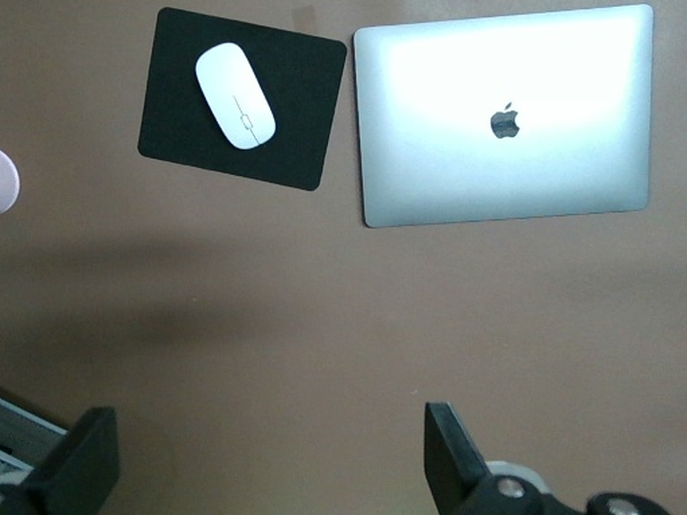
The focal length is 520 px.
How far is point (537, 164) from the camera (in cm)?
55.1
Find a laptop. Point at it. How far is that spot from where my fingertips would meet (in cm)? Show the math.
Where the fingertips would meet: pixel (274, 416), depth: about 16.4 cm
Laptop: pixel (495, 119), depth: about 54.6 cm
Ahead = object depth - fingertip depth = 54.6 - 16.4 = 38.2 cm
Right of the fingertips: about 20.8 cm
Down from the fingertips: about -16.8 cm
Distance = sqrt(ahead^2 + right^2 + down^2) = sqrt(38.2^2 + 20.8^2 + (-16.8)^2) = 46.6 cm
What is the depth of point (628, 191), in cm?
55.1
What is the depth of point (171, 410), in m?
0.627
